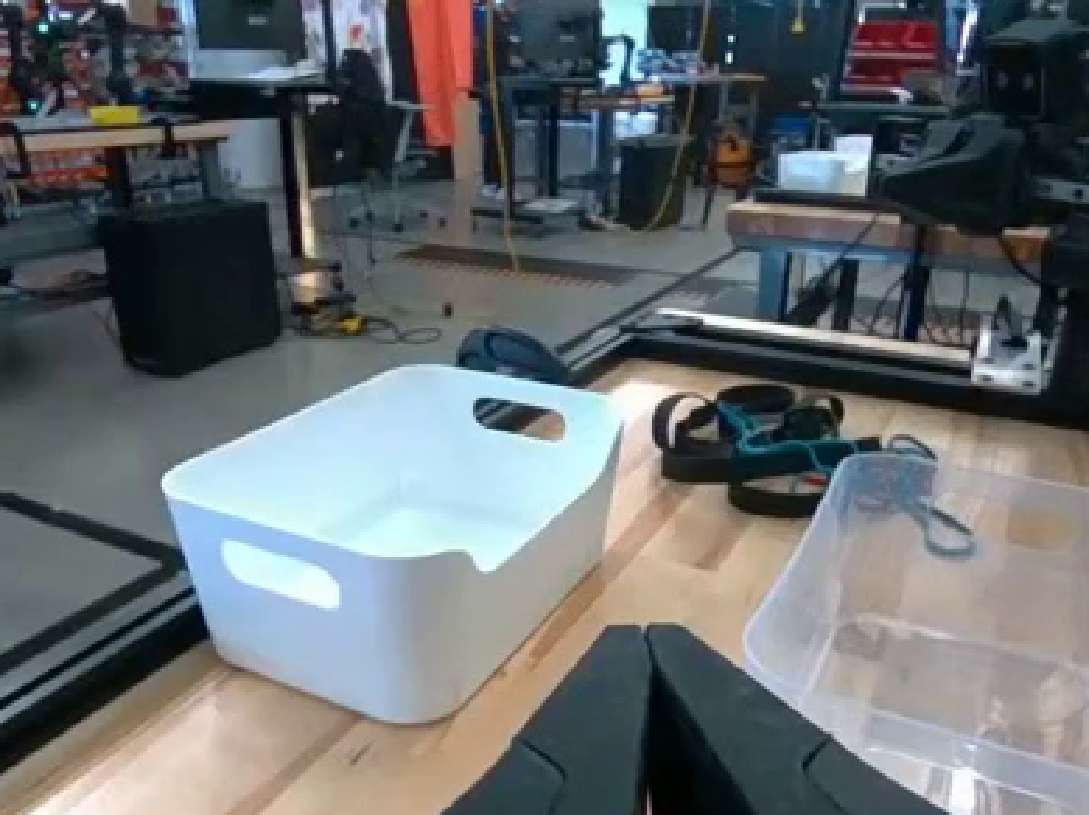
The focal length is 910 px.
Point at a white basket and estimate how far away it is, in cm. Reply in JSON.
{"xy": [390, 527], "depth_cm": 49.3}
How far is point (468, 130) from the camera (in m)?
5.862
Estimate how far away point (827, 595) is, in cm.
40.8
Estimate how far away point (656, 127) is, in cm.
592.8
